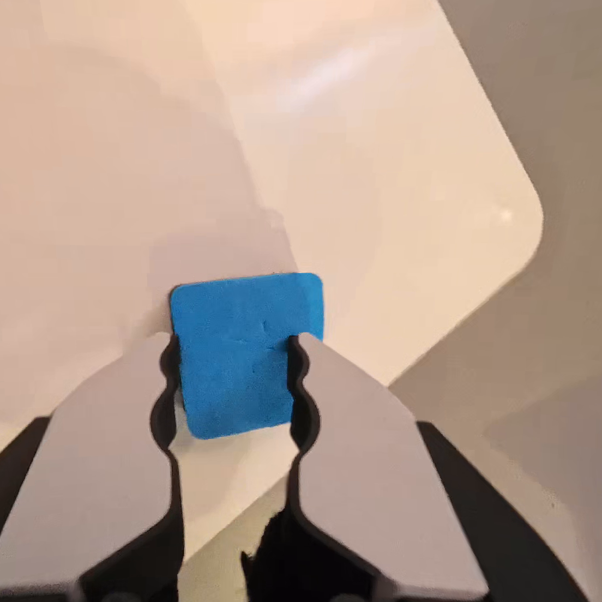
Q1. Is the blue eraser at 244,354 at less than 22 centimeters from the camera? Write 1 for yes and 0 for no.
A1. 1

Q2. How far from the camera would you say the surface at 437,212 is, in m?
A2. 0.184 meters

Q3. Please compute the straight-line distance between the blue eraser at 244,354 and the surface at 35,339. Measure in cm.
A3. 7.2 centimeters

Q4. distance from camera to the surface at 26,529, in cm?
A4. 5.9 centimeters

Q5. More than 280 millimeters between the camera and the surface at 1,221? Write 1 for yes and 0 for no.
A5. 0

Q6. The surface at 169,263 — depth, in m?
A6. 0.151 meters

